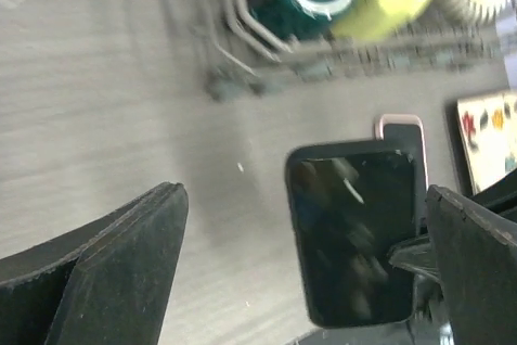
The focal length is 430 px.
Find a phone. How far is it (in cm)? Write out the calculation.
Position in the image: (351, 190)
Opposite edges: (296, 240), (417, 227)
Apparent size = √((417 − 296)² + (240 − 227)²) = 122 px
Real size ≈ 7.3 cm
Distance = focal length × real size / apparent size = 430 × 7.3 / 122 = 25.7 cm
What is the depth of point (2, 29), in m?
0.336
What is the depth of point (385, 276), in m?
0.271
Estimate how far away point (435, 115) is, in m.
0.605
